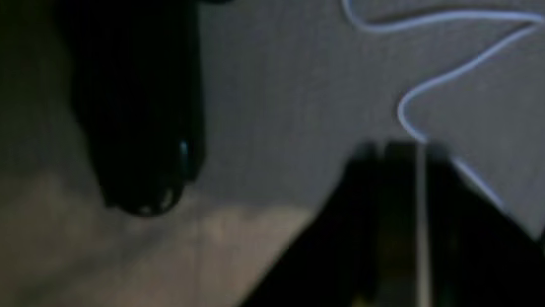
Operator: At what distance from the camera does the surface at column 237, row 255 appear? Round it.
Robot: 27 cm
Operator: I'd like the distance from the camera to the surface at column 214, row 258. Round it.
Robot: 27 cm
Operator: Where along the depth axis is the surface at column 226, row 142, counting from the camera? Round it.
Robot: 25 cm
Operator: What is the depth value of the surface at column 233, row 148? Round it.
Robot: 25 cm
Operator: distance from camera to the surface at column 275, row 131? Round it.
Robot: 24 cm
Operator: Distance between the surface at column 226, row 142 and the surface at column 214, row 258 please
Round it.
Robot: 6 cm
